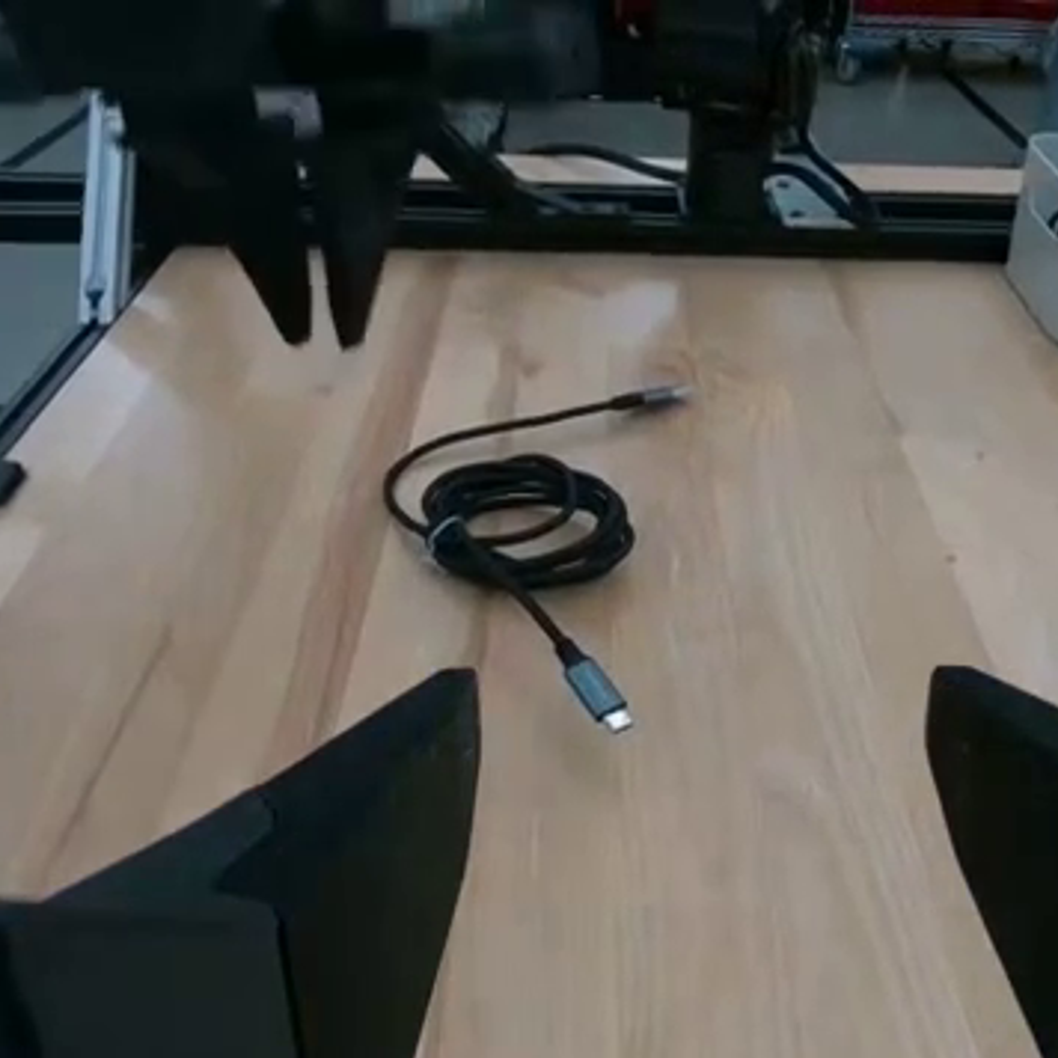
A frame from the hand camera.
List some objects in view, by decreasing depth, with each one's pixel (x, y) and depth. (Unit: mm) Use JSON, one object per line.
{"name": "black cable", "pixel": [857, 206], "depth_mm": 619}
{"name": "black cable", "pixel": [479, 173], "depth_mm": 589}
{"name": "black cable", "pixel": [447, 506], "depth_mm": 392}

